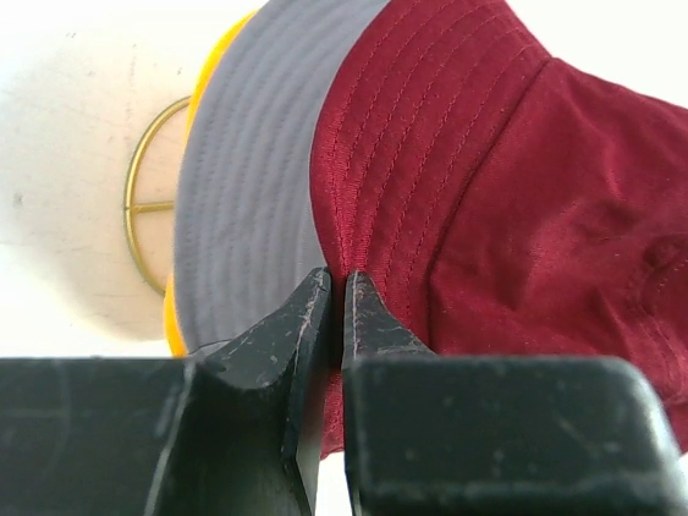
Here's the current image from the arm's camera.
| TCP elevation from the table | 16.9 centimetres. |
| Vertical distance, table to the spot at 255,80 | 10.6 centimetres. |
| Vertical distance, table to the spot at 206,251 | 10.1 centimetres. |
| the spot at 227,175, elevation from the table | 10.6 centimetres. |
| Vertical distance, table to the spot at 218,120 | 9.9 centimetres. |
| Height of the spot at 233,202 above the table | 10.9 centimetres. |
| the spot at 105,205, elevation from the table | 0.0 centimetres. |
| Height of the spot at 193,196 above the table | 9.7 centimetres. |
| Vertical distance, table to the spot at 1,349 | 0.0 centimetres. |
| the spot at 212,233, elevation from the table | 10.3 centimetres. |
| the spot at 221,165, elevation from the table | 10.3 centimetres. |
